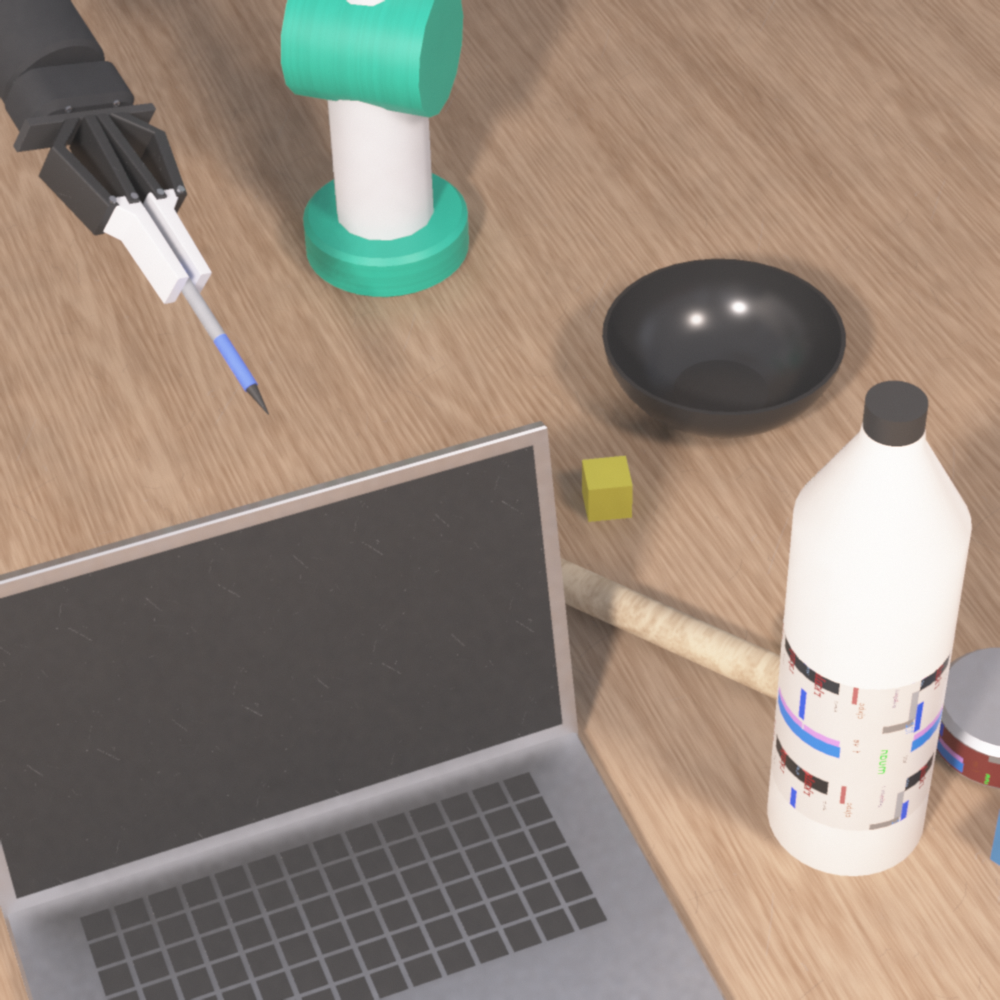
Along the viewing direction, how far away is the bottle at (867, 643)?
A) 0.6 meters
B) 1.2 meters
B
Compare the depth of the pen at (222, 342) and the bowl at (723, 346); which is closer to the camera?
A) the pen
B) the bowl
A
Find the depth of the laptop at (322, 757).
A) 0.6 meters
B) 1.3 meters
B
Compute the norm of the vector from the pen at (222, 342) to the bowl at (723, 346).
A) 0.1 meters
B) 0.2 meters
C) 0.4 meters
C
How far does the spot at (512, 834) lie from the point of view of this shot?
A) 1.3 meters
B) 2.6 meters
A
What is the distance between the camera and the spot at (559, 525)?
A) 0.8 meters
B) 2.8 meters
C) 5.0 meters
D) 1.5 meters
D
